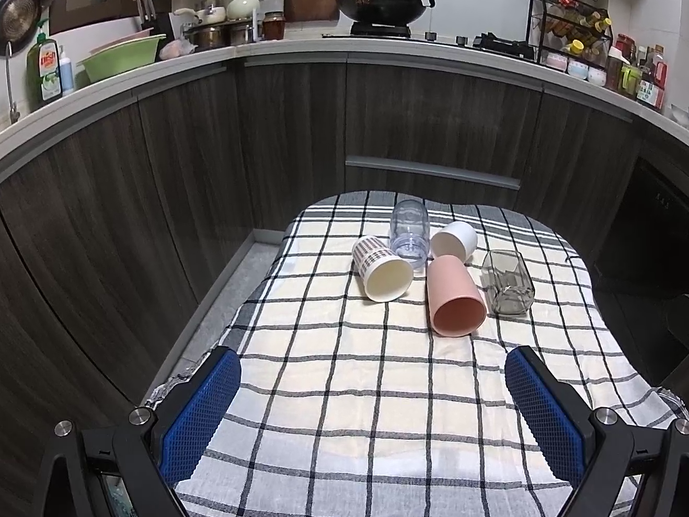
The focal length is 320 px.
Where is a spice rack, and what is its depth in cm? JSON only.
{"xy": [554, 10], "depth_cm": 84.2}
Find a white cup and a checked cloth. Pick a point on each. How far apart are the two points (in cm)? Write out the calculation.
White cup: at (386, 274), depth ≈ 45.2 cm
Checked cloth: at (371, 446), depth ≈ 29.9 cm
Offset in the image plane ≈ 17.8 cm
Depth offset = 45.2 - 29.9 = 15.3 cm
Total distance = sqrt(offset in the image plane^2 + depth offset^2) = sqrt(17.8^2 + 15.3^2) = 23.5 cm
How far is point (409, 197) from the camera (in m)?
0.731
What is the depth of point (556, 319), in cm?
45.3
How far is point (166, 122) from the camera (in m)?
0.635
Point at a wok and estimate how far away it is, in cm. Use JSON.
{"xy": [377, 10], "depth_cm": 86.3}
